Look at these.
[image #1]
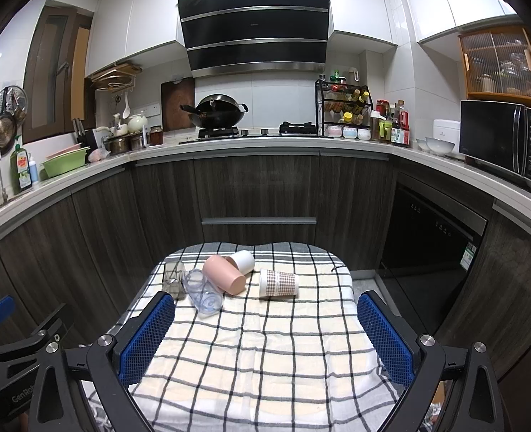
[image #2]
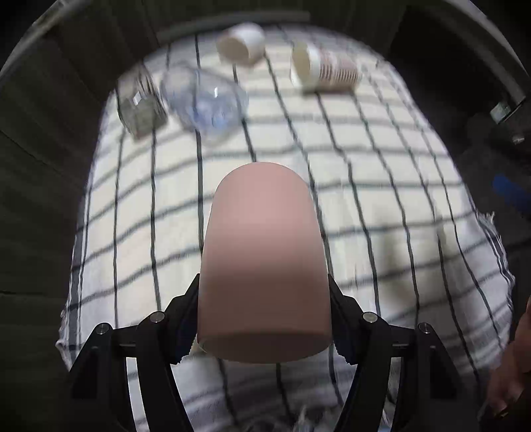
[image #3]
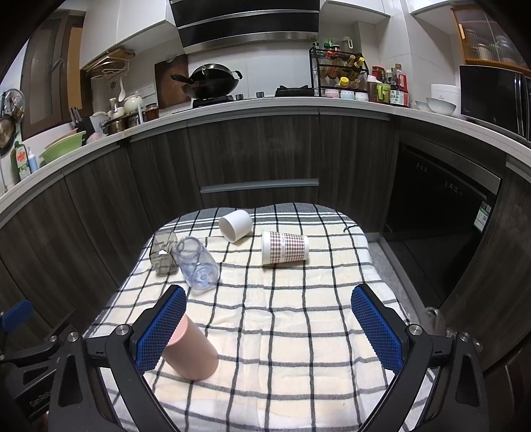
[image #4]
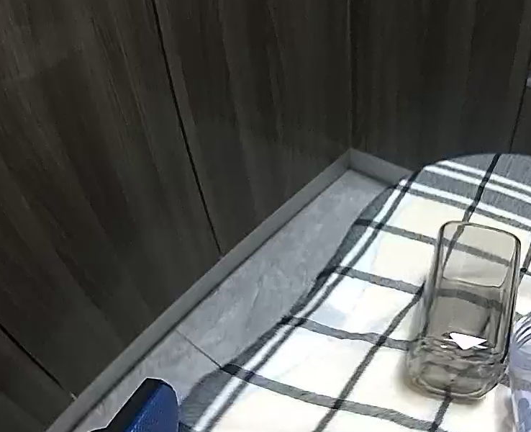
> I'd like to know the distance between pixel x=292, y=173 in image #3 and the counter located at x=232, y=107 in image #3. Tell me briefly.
It's about 41 cm.
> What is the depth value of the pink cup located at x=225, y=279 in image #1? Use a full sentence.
The camera is 52 cm from the pink cup located at x=225, y=279 in image #1.
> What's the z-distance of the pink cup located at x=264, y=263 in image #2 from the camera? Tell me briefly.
The depth is 8 cm.
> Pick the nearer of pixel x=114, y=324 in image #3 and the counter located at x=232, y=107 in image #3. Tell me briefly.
Pixel x=114, y=324 in image #3 is nearer.
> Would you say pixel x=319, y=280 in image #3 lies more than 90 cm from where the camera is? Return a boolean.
False
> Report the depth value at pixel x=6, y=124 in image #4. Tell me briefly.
Approximately 46 cm.
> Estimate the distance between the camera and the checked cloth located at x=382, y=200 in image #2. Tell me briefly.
Around 21 cm.
